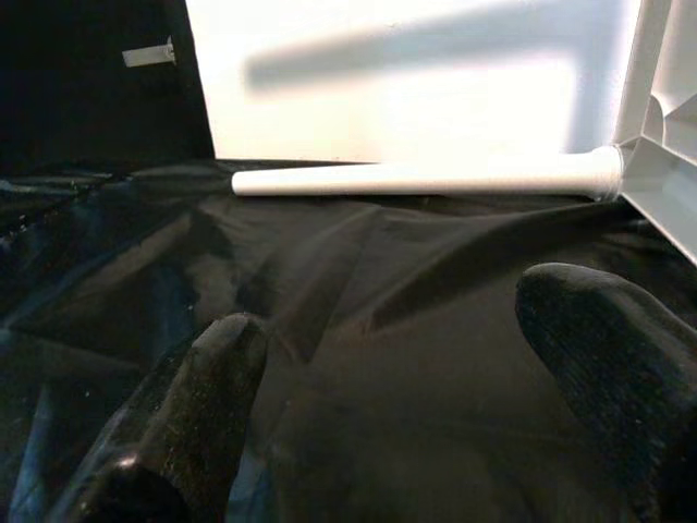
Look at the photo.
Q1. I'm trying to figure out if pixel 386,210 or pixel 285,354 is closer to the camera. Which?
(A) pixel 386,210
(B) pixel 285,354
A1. B

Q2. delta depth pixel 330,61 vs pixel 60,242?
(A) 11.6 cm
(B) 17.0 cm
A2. A

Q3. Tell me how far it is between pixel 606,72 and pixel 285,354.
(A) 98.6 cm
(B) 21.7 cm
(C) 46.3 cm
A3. C

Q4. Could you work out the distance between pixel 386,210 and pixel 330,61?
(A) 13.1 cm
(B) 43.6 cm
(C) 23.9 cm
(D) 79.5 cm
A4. C

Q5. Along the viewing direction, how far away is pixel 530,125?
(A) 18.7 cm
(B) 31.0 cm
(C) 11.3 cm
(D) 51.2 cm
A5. D

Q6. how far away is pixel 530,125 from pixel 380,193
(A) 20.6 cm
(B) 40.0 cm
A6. A

